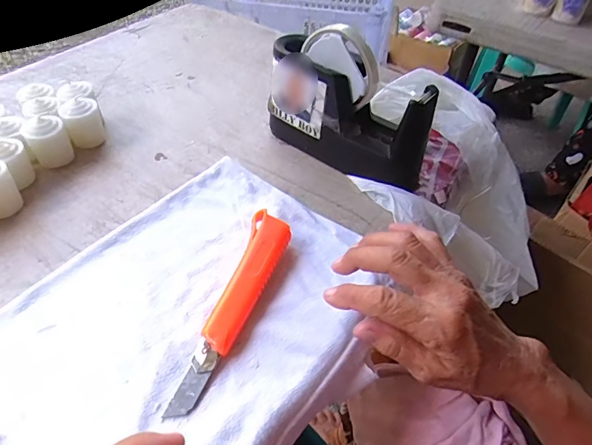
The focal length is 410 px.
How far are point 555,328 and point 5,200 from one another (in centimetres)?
80.9

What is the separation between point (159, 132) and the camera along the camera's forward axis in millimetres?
494

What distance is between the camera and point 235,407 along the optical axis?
27.8 centimetres

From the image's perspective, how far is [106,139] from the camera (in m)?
0.481

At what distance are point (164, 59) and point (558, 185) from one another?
55.53 inches

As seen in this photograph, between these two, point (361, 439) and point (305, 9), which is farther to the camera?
point (305, 9)

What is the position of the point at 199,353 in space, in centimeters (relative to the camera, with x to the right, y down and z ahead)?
(-7.0, 9.5, 29.5)

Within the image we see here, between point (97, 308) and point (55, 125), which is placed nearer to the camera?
point (97, 308)

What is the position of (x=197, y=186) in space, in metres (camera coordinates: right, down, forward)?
(-0.101, -0.037, 0.419)

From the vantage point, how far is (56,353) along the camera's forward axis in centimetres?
29.6

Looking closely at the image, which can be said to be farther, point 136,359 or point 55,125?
point 55,125

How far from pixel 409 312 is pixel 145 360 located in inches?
7.42

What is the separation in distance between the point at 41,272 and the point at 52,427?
0.441 feet

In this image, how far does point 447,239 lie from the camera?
1.358 ft

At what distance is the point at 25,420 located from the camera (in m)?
0.265

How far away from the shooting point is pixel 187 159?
0.459m

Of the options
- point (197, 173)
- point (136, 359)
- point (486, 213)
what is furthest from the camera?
point (486, 213)

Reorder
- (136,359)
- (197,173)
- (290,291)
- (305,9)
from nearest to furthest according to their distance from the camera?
(136,359) < (290,291) < (197,173) < (305,9)

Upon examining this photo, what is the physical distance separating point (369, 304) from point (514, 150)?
1.953 meters

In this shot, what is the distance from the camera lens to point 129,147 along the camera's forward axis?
47.3 centimetres

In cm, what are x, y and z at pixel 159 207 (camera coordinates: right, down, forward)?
(-13.2, -1.4, 39.8)

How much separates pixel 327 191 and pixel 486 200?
0.200 m

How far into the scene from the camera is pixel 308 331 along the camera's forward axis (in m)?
0.319
